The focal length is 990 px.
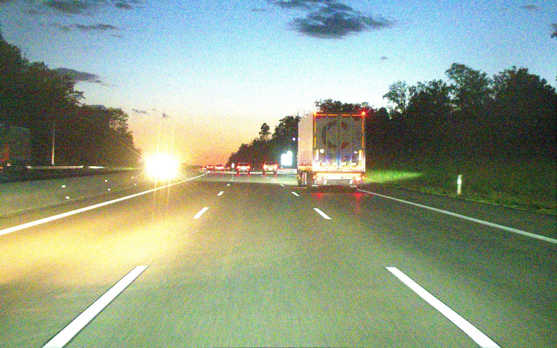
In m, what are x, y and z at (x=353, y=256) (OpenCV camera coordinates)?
(1.24, 1.39, 16.03)

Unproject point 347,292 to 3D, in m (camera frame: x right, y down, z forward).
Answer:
(0.84, 1.43, 11.72)

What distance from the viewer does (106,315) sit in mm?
9779

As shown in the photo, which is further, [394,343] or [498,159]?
[498,159]

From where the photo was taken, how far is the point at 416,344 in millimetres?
8344

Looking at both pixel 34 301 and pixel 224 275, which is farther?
pixel 224 275

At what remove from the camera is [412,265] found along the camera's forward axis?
14.9 m

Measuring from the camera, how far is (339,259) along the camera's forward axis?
616 inches

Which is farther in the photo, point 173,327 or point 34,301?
point 34,301

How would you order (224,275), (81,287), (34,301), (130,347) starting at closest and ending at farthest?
1. (130,347)
2. (34,301)
3. (81,287)
4. (224,275)

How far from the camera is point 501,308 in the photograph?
1063 cm

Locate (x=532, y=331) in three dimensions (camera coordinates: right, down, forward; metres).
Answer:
(2.35, 1.46, 9.10)

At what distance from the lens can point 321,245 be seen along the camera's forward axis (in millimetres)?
18137

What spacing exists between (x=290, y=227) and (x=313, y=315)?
1290cm

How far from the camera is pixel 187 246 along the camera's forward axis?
693 inches

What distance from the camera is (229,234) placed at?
20460 millimetres

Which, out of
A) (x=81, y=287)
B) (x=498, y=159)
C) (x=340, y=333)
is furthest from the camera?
(x=498, y=159)

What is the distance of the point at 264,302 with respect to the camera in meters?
10.8

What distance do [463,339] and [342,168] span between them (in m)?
39.5

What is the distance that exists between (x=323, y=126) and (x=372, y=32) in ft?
16.6

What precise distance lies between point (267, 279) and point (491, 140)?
59.5 metres

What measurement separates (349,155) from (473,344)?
130 ft

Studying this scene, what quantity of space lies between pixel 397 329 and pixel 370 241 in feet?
33.3
